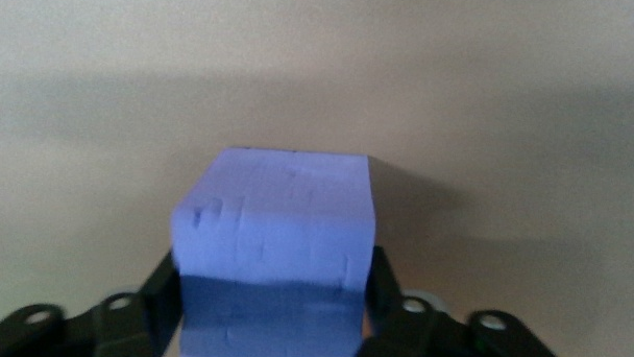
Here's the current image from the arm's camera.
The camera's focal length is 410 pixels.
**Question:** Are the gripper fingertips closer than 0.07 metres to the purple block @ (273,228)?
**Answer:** yes

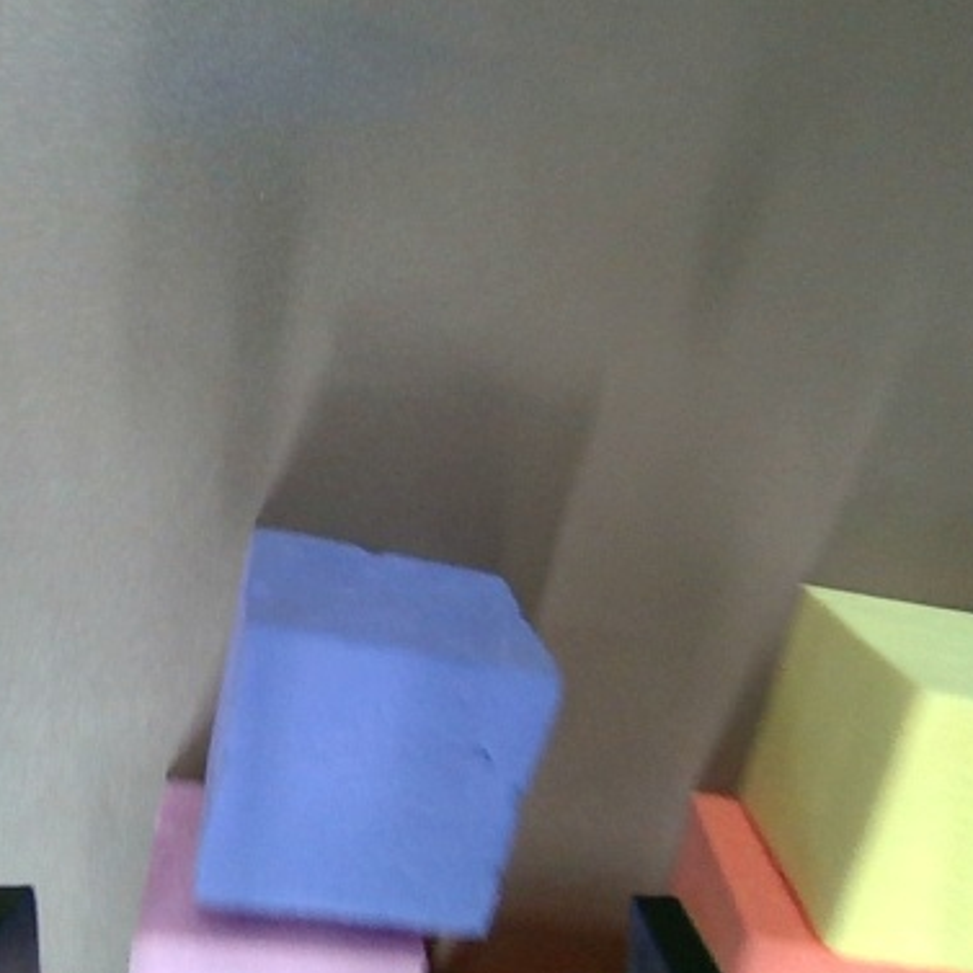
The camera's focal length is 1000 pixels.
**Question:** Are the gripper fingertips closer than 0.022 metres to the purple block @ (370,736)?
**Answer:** no

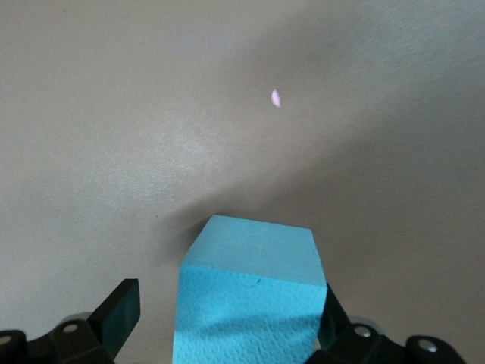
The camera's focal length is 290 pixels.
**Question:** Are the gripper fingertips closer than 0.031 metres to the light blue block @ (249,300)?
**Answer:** no

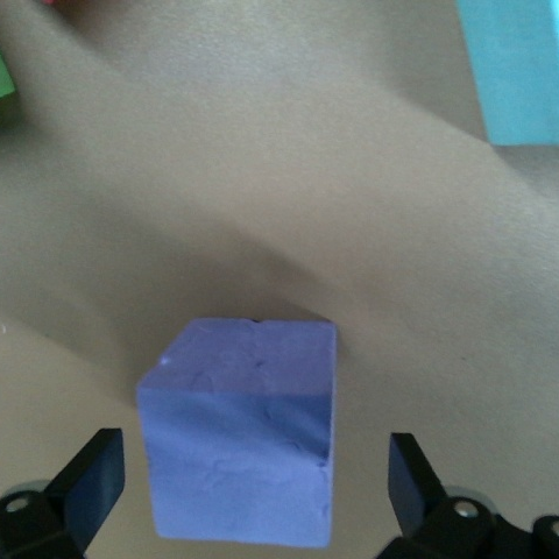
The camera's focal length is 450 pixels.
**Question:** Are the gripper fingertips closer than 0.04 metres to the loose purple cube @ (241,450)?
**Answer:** yes

